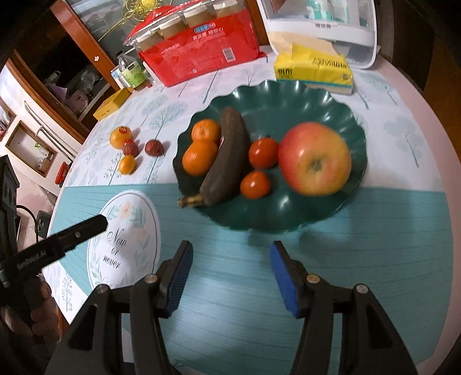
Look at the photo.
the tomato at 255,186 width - 1.2 in
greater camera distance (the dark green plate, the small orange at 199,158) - The dark green plate
